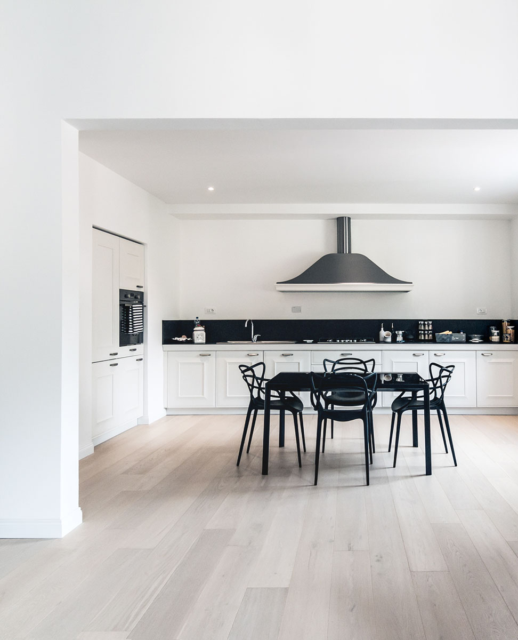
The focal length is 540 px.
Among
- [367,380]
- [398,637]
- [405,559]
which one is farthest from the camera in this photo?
[367,380]

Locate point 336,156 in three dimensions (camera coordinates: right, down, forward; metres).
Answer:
(0.70, -1.49, 4.88)

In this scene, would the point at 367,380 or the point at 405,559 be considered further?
the point at 367,380

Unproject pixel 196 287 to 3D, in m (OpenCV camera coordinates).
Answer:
(-0.89, -0.46, 7.59)

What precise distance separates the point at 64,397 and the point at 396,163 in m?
3.71

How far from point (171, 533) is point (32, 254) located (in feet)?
5.83

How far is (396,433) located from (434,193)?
10.6ft

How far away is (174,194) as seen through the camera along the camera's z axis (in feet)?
21.1

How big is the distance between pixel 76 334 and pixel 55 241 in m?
0.55

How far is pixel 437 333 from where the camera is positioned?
7.16 metres

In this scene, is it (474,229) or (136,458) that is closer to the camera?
(136,458)

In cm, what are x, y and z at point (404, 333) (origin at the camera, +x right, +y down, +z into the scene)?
(199, 18, 733)

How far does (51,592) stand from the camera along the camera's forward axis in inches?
94.1

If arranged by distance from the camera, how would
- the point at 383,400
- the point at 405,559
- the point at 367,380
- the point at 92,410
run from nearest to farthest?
the point at 405,559, the point at 367,380, the point at 92,410, the point at 383,400

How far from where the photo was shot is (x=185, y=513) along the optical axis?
3.38 metres

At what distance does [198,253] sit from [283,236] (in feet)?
4.02

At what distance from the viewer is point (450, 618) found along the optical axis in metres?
2.15

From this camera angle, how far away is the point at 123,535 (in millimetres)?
3021

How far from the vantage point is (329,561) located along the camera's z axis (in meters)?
2.67

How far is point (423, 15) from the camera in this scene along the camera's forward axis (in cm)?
291

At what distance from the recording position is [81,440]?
4.79 metres

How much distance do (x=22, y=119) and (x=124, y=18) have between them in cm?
81

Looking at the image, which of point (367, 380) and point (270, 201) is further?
point (270, 201)
